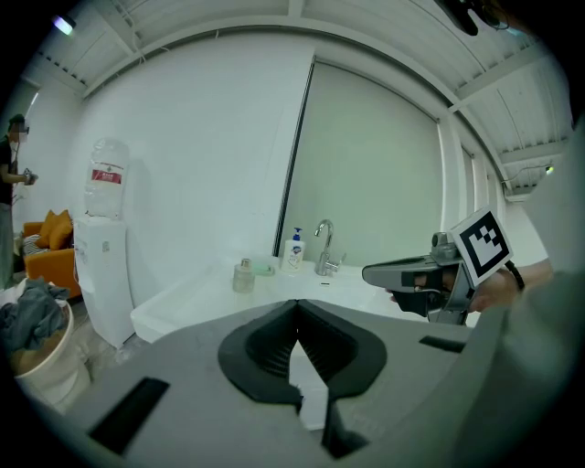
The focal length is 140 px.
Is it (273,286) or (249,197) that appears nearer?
(273,286)

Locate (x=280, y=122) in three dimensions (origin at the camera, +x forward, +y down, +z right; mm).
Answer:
(633, -610, -74)

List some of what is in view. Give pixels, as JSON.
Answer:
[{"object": "water dispenser", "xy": [102, 266]}]

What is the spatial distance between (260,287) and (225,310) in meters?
0.182

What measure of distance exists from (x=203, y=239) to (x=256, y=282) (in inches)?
15.26

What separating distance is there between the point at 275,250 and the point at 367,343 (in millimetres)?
780

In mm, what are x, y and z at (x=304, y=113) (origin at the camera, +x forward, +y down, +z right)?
(806, -858, 80)

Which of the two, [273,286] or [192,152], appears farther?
[192,152]

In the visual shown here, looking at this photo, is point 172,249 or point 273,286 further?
point 172,249

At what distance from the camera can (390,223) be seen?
896mm

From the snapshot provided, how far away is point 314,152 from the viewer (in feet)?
2.702

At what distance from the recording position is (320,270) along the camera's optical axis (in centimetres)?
64.7

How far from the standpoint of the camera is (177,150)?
590 mm

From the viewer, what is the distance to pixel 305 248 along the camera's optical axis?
0.842 meters

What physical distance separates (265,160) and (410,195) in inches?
44.86

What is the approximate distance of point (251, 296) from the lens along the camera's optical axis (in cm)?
39.7

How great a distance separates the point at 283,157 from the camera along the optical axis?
2.126 feet

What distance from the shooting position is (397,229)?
906mm
